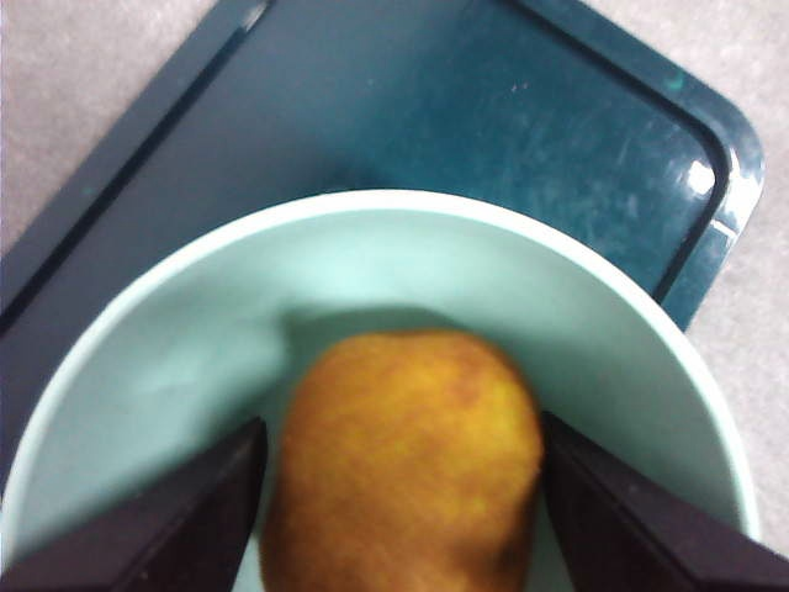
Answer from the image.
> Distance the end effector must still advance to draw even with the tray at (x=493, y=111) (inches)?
The tray at (x=493, y=111): 2.9 inches.
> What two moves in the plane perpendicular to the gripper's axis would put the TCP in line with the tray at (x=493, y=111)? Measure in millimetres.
Move 26 millimetres to the right and 64 millimetres up.
